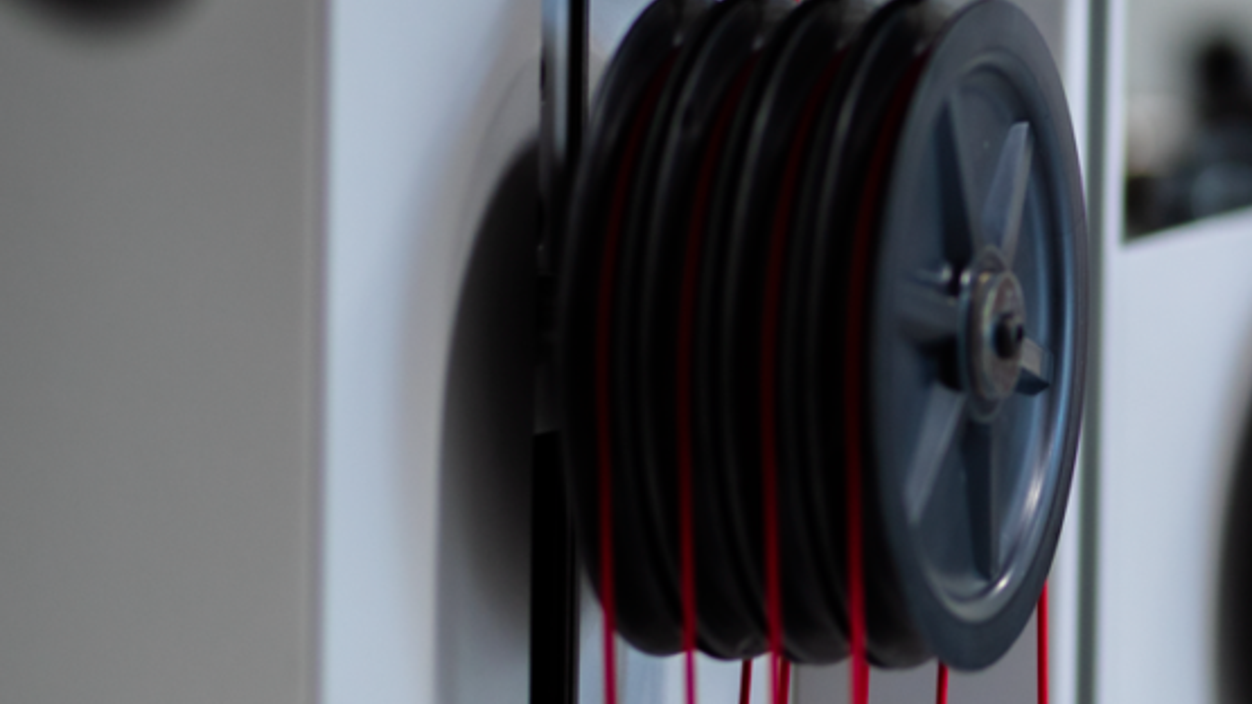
will need to grip the pulley spoke at 957,190, how wide is it
[m]
0.006

